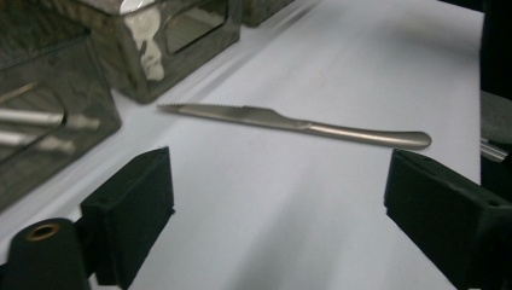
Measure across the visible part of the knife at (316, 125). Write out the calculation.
True size ≈ 22.4 cm
Endpoints: (170, 104), (430, 143)
Size in pixels = sqrt((430 - 170)^2 + (143 - 104)^2) = 263 px
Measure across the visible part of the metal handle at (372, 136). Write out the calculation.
True size ≈ 10.8 cm
Endpoints: (307, 131), (431, 142)
Size in pixels = sqrt((431 - 307)^2 + (142 - 131)^2) = 124 px
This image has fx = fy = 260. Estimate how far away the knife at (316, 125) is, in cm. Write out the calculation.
Distance = focal length * true size / size in pixels = 260 * 22.4 / 263 = 22.1 cm
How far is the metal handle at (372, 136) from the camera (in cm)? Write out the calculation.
Distance = focal length * true size / size in pixels = 260 * 10.8 / 124 = 22.6 cm
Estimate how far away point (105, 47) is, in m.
0.19
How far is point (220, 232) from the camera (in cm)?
15.8
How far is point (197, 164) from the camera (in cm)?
18.8
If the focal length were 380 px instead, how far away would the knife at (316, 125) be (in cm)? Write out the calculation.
Distance = focal length * true size / size in pixels = 380 * 22.4 / 263 = 32.4 cm
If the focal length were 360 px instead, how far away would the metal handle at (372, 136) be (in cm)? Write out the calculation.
Distance = focal length * true size / size in pixels = 360 * 10.8 / 124 = 31.4 cm
